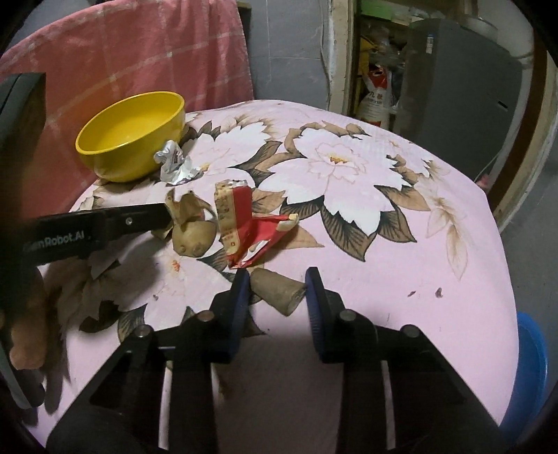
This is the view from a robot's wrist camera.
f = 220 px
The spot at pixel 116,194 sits 18.3 cm from the camera.
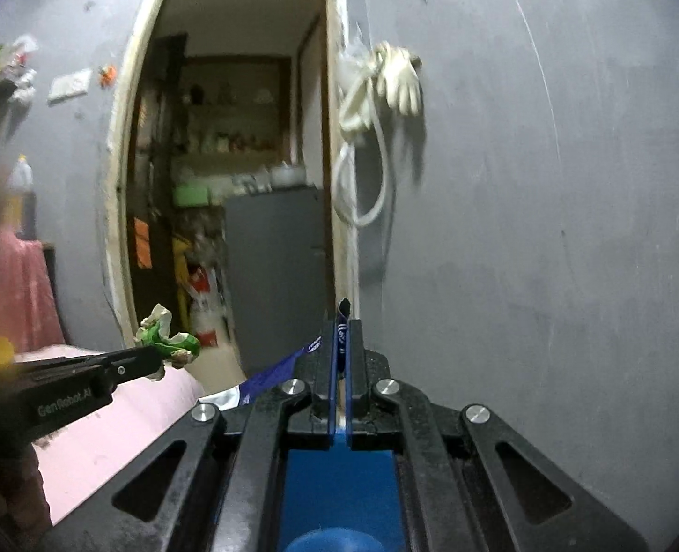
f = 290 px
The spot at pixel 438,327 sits 70.0 cm from the camera.
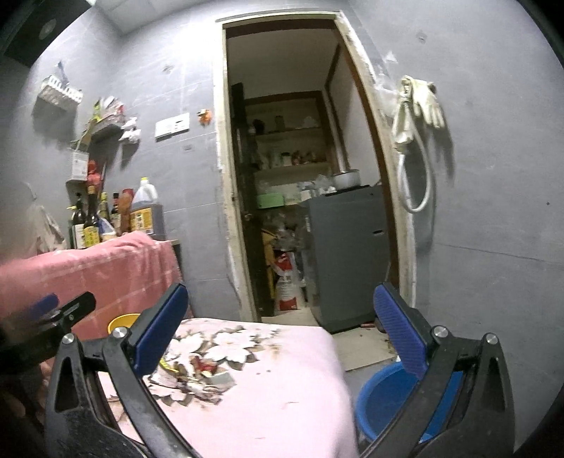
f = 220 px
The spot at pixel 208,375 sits 28.1 cm from the camera.
